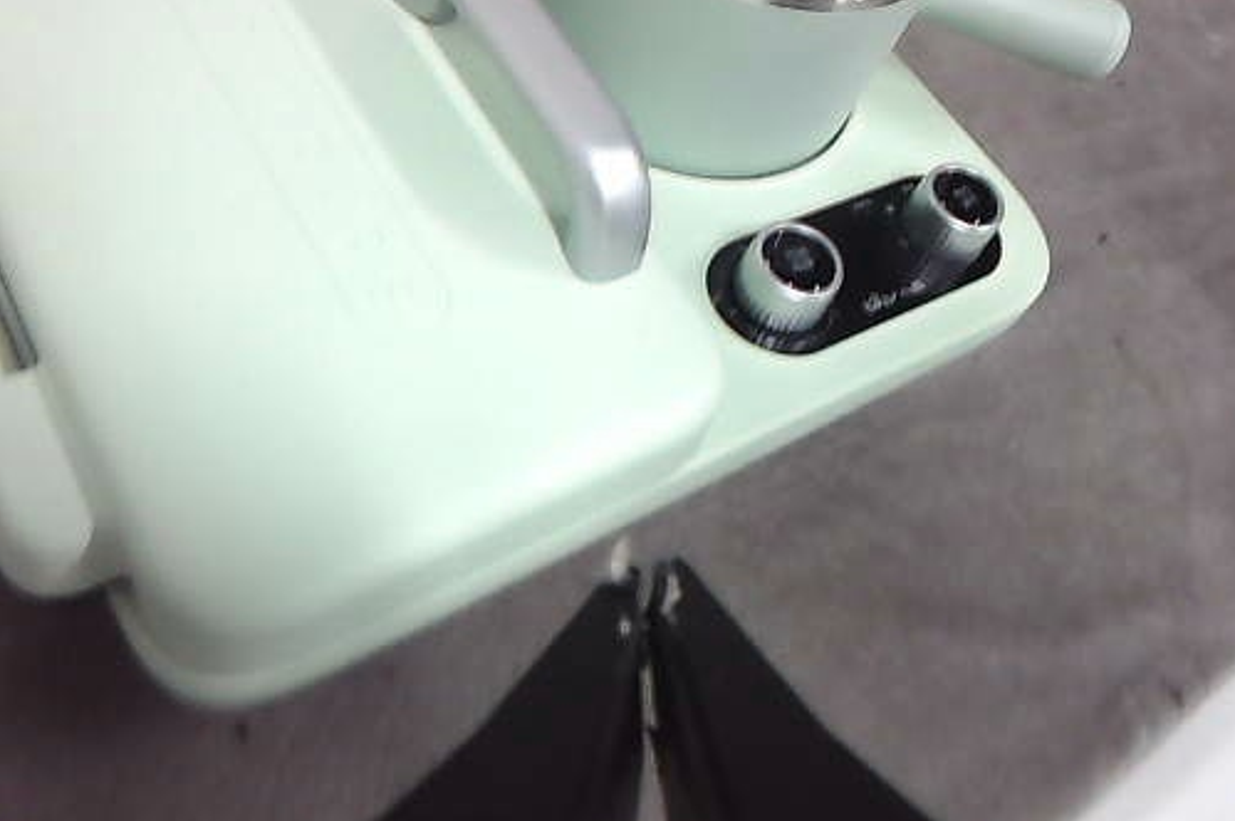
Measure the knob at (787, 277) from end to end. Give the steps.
Real size ≈ 3.8 cm
Opposite edges: (763, 327), (812, 227)
Apparent size = √((812 - 763)² + (327 - 227)²) = 111 px
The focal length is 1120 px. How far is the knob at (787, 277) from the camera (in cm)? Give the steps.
Distance from the camera = focal length · real size / apparent size = 1120 · 3.8 / 111 = 38.3 cm
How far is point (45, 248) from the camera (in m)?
0.29
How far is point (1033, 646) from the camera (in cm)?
40.3
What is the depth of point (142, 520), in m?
0.26
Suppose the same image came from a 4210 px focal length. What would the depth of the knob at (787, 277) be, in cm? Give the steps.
Distance from the camera = focal length · real size / apparent size = 4210 · 3.8 / 111 = 144.1 cm
